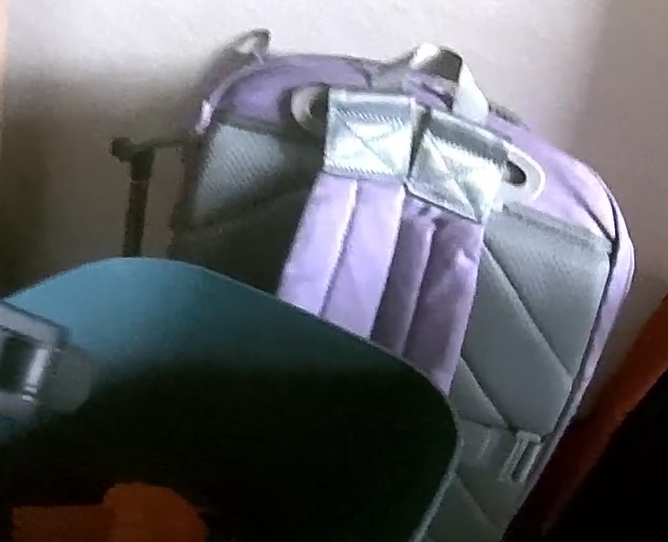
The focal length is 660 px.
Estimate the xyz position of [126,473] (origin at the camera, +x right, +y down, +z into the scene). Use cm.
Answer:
(-13.9, 13.7, 42.2)

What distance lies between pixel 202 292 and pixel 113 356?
2.70 inches

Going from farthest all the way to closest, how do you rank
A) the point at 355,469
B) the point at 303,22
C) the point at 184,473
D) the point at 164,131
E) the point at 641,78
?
the point at 164,131 > the point at 303,22 > the point at 641,78 > the point at 184,473 > the point at 355,469

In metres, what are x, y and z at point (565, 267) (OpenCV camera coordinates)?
(0.139, -0.007, 0.386)

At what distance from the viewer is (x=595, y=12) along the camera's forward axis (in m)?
0.499

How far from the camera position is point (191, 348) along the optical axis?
1.289ft

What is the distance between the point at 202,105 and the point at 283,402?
7.72 inches

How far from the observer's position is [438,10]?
54.6 cm

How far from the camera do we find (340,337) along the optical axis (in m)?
0.359

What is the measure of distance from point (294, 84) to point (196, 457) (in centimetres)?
24.5

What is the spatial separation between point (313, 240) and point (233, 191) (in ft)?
0.246

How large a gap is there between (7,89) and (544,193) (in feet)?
2.060

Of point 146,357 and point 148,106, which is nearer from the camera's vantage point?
point 146,357

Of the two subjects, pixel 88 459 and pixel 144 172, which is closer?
pixel 88 459

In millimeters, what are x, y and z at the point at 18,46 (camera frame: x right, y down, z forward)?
(-346, -279, 691)

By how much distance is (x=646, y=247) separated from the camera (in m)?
0.540

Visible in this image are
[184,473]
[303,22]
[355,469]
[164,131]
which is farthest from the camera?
[164,131]

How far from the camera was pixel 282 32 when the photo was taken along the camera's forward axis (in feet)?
1.967

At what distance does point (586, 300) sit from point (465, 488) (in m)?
0.167

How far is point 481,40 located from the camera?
1.779 ft

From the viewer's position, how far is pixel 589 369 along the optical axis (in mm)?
415

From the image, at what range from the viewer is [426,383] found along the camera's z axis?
0.333 meters

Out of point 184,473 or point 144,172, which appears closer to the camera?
point 184,473
